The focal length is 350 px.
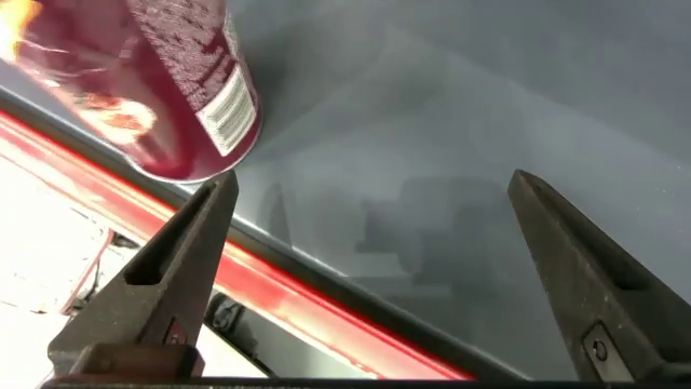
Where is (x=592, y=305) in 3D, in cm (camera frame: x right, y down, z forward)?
(5.6, 2.4, 8.0)

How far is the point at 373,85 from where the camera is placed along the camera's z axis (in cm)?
17.9

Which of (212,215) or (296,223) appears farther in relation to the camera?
(296,223)

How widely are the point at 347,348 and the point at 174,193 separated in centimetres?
10.1

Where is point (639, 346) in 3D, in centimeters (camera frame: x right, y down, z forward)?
(5.5, 2.8, 6.6)

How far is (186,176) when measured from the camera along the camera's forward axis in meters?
0.152

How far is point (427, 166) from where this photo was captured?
16.7cm

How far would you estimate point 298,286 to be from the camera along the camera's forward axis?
0.145 meters

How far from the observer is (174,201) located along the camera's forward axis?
154 millimetres

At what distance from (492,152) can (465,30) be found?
0.074 meters

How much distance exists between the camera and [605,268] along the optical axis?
83 millimetres

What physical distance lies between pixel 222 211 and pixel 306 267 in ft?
0.175

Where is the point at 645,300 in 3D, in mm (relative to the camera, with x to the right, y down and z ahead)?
(61, 21, 72)

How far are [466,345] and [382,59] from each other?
5.54 inches

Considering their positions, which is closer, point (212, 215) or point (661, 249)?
point (212, 215)

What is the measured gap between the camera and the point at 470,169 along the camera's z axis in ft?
0.552

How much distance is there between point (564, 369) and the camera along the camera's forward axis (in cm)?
14.2

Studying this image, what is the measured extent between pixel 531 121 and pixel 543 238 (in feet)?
0.331

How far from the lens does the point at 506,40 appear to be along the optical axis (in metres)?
0.195

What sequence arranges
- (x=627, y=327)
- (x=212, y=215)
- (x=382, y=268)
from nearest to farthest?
(x=627, y=327) < (x=212, y=215) < (x=382, y=268)

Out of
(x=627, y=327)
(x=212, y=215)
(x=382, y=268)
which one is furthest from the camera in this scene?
(x=382, y=268)

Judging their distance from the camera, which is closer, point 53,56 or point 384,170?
point 53,56

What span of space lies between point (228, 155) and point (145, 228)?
0.050 m
